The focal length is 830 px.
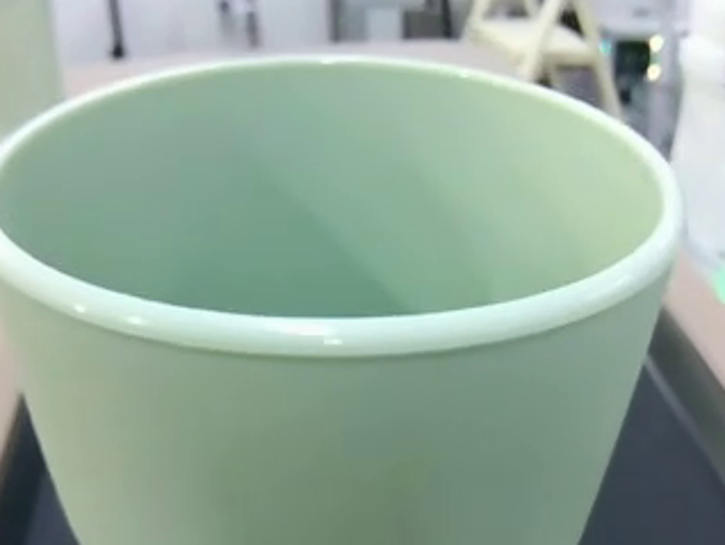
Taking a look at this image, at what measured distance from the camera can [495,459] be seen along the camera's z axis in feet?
0.252

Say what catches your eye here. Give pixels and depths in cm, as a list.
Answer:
- upright mint-green cup [322, 436]: 6.9 cm

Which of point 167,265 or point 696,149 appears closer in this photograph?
point 167,265

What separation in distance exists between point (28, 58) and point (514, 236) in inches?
20.33

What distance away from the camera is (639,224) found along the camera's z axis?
0.310ft

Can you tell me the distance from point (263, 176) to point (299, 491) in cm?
6.2

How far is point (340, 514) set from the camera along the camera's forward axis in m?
0.077

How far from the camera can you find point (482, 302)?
0.408 feet

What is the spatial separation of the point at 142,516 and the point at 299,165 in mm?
60

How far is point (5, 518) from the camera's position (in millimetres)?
242

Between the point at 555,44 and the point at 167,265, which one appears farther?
the point at 555,44

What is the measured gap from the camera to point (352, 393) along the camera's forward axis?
0.066 m

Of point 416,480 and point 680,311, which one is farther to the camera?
point 680,311

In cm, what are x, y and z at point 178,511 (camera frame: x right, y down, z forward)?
(-1.8, 2.4, 8.0)

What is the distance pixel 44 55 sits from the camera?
55.5cm

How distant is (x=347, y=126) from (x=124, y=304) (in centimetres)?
6.3

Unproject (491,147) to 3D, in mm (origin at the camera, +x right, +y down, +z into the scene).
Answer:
(18, -18, 116)

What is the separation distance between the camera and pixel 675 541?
24.7cm
